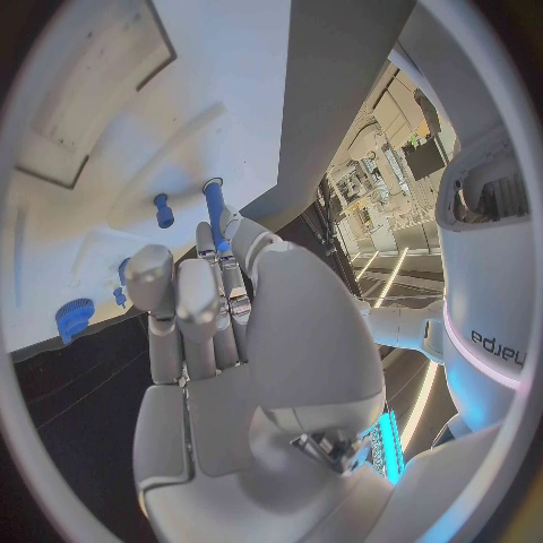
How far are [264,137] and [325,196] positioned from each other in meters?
0.54

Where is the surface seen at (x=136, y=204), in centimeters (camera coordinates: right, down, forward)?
(-10.2, -4.2, 8.9)

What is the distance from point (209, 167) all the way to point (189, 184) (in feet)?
0.07

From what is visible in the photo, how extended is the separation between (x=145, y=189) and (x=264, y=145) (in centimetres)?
11.7

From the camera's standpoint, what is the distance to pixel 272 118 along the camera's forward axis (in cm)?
11.1

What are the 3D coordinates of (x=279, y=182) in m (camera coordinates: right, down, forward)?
(0.023, -0.122, 0.247)

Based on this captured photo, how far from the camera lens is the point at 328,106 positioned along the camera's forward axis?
5.08 inches

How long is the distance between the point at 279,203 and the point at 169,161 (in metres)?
0.29

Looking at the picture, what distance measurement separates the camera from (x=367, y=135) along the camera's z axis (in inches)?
59.15

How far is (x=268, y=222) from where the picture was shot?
1.440ft

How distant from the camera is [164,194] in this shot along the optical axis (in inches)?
4.05

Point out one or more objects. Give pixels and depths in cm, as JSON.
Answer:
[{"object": "blue peg", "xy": [212, 212], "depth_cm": 12.8}]

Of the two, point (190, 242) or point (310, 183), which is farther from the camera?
point (310, 183)

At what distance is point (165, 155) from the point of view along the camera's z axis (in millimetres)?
78

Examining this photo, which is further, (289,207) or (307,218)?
(307,218)

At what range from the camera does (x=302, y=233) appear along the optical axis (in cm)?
67.3

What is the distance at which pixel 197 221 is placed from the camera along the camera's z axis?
0.589ft

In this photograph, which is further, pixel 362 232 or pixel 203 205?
pixel 362 232
